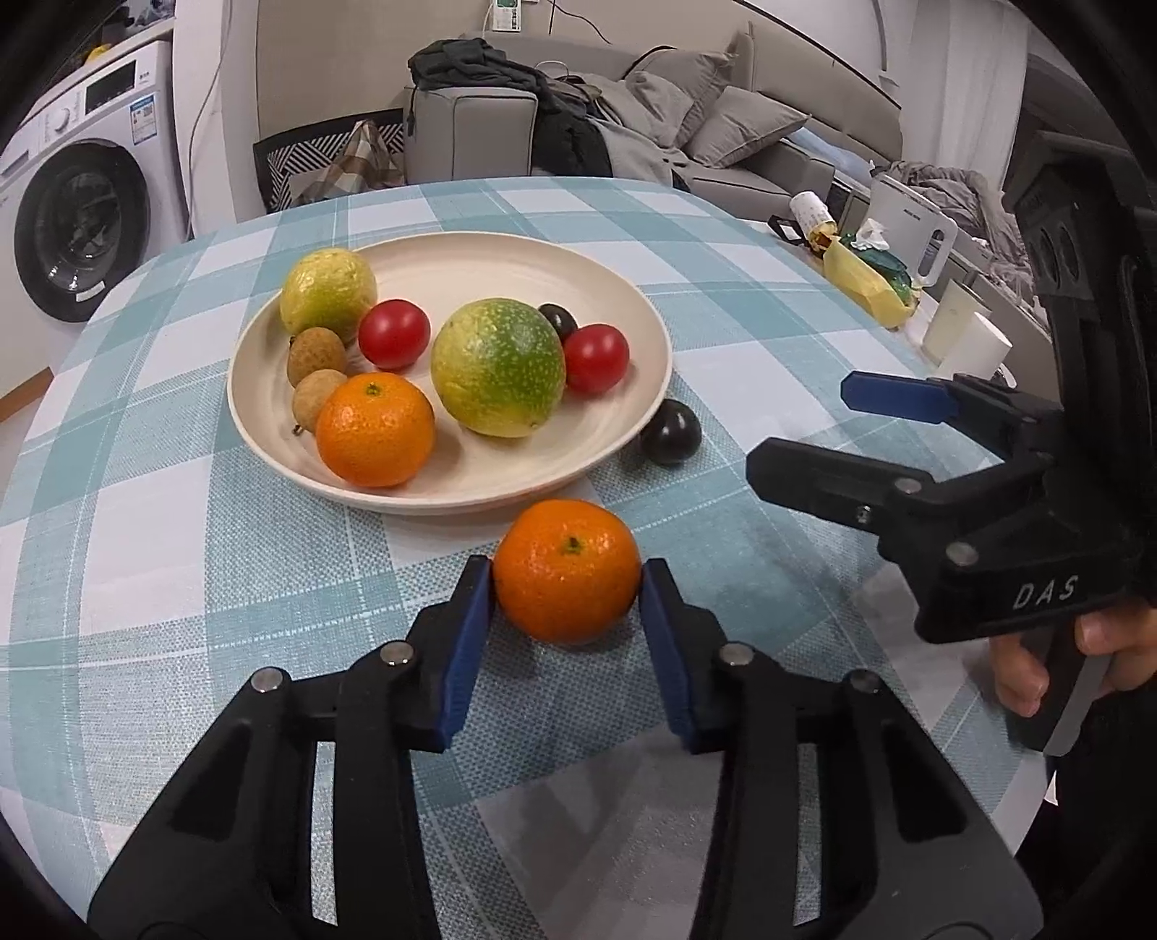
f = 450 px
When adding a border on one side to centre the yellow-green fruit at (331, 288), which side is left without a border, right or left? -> right
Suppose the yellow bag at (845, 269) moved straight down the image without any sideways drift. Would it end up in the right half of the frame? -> yes
